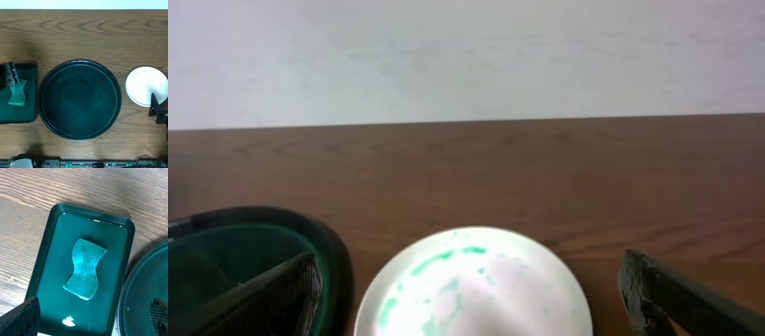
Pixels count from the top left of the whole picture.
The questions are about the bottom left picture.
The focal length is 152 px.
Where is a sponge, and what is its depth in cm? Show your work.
Location: (84, 269)
Edges: (78, 296), (91, 243)
Apparent size = √((91 - 78)² + (296 - 243)²) = 55 px
Physical size ≈ 11.5 cm
Depth = focal length × physical size / apparent size = 152 × 11.5 / 55 = 31.8 cm
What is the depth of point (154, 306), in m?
0.09
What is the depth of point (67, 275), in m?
0.35
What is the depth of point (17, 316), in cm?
7.1
